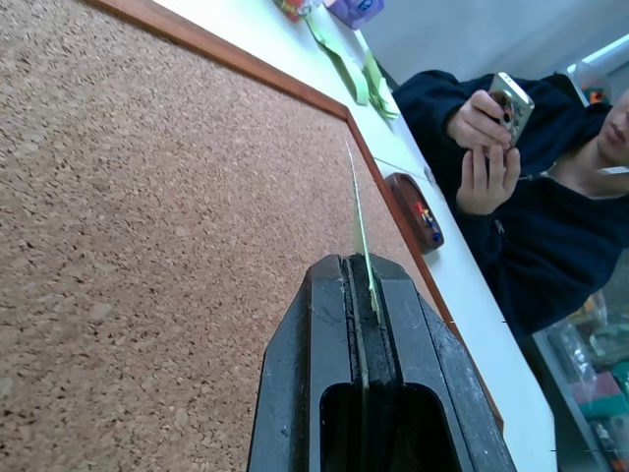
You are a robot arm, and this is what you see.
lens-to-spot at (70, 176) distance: 10.5 cm
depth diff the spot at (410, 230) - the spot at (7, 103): 26.0 cm
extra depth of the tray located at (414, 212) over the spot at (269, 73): 13.5 cm
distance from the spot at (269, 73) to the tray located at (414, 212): 20.1 cm
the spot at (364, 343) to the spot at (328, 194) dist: 17.8 cm
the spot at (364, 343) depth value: 6.4 cm
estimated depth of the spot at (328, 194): 23.6 cm
